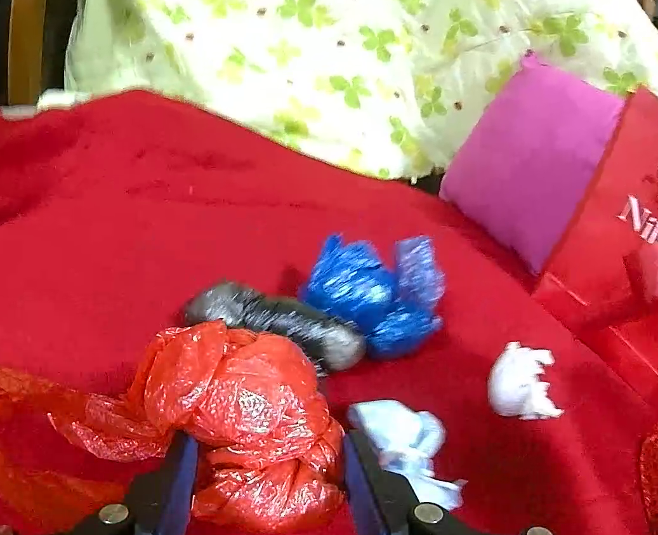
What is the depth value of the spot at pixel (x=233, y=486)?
9.2 cm, roughly.
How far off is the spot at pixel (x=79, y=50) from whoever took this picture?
69.6 cm from the camera.
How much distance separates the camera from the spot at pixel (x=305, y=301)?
The camera is 28.9 cm from the spot at pixel (x=305, y=301).
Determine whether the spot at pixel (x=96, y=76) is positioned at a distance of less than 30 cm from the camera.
no
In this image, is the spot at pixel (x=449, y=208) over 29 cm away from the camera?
yes
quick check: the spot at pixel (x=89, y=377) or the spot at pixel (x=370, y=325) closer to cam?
Looks like the spot at pixel (x=89, y=377).
